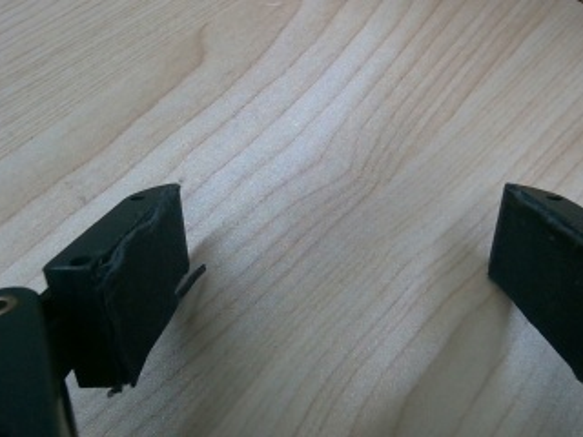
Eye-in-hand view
[request] distance camera pixel [146, 144]
a) 48.9 centimeters
b) 99.0 centimeters
c) 24.1 centimeters
d) 11.9 centimeters
[reply] d
[request] I want to know how far pixel [146, 144] is from pixel [122, 24].
a) 2.1 centimeters
b) 5.3 centimeters
c) 3.3 centimeters
d) 1.3 centimeters
[reply] b
[request] Guess how far pixel [245, 345] is from the lens.
a) 9.4 centimeters
b) 4.8 centimeters
c) 1.2 centimeters
d) 2.4 centimeters
[reply] a
[request] What's the depth of pixel [248, 20] in this frame?
a) 13.9 centimeters
b) 6.5 centimeters
[reply] a
[request] What's the z-distance of pixel [257, 252] from the camera?
a) 10.4 centimeters
b) 7.2 centimeters
[reply] a
[request] Where along the depth axis is pixel [122, 24], counting from the camera?
a) 6.6 centimeters
b) 9.6 centimeters
c) 14.1 centimeters
[reply] c
[request] At what distance from the camera does pixel [432, 70] appear?
a) 12.7 centimeters
b) 18.3 centimeters
c) 38.4 centimeters
d) 26.5 centimeters
[reply] a
[request] what depth is pixel [26, 261] at
a) 50.2 centimeters
b) 23.0 centimeters
c) 10.5 centimeters
[reply] c
